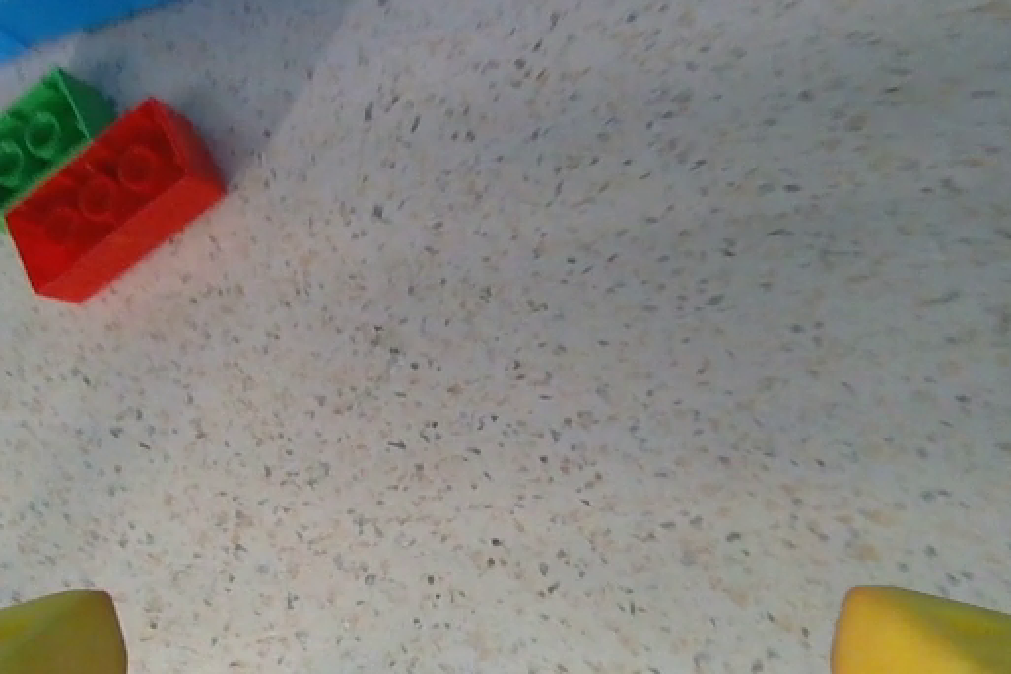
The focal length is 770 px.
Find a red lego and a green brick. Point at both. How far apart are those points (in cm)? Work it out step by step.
Red lego: at (148, 176), depth: about 22.9 cm
Green brick: at (8, 158), depth: about 25.0 cm
Offset across the image: about 5.6 cm
Depth offset = 25.0 - 22.9 = 2.1 cm
Total distance = sqrt(offset across the image^2 + depth offset^2) = sqrt(5.6^2 + 2.1^2) = 6.0 cm
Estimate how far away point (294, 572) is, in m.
0.222
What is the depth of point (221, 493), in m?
0.232
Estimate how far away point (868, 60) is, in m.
0.193
